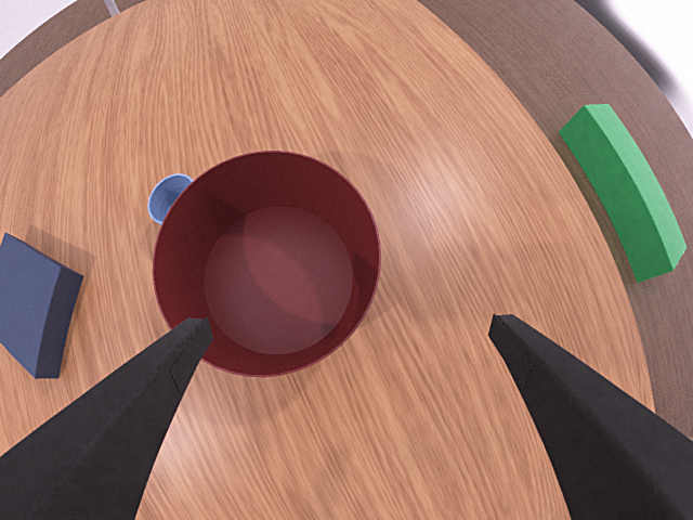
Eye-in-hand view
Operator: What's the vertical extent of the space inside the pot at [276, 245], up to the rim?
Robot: approximately 5.3 cm
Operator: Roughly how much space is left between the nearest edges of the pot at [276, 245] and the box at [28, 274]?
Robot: approximately 11.6 cm
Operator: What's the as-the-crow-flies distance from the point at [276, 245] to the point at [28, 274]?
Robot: approximately 22.7 cm
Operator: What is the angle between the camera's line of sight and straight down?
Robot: approximately 17 degrees
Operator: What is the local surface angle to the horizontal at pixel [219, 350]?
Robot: approximately 81 degrees
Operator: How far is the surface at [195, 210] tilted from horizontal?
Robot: approximately 83 degrees
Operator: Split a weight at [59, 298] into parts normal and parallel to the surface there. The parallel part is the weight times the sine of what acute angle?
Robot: approximately 90 degrees
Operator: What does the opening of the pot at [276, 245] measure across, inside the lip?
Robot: approximately 11.8 cm
